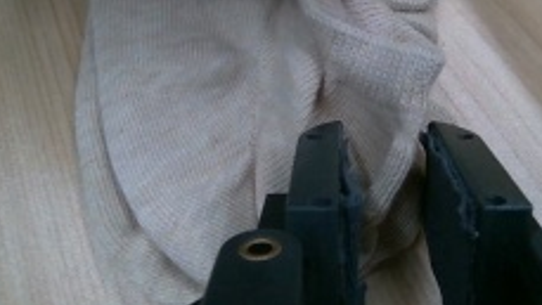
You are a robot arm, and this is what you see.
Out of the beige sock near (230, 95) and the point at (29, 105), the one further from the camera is the point at (29, 105).
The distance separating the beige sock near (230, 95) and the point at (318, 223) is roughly 0.047 meters.
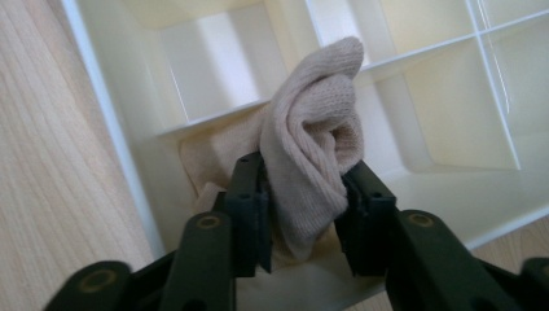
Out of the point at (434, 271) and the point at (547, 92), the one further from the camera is the point at (547, 92).
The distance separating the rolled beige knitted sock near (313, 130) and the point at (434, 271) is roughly 0.044 meters.
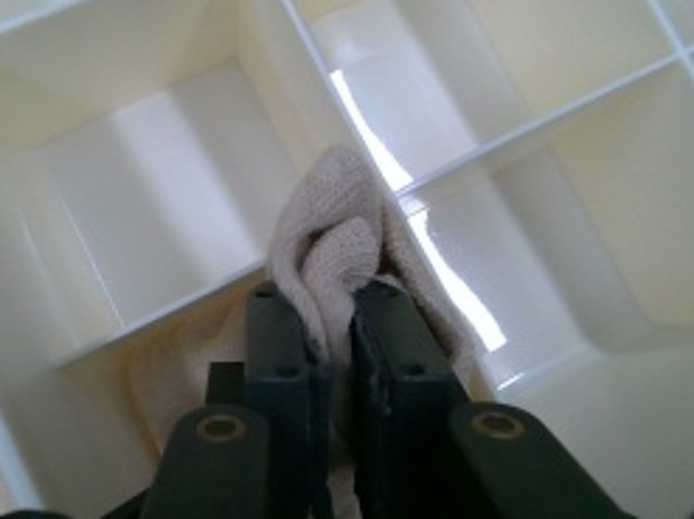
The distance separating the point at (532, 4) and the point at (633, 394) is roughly 0.091 meters.
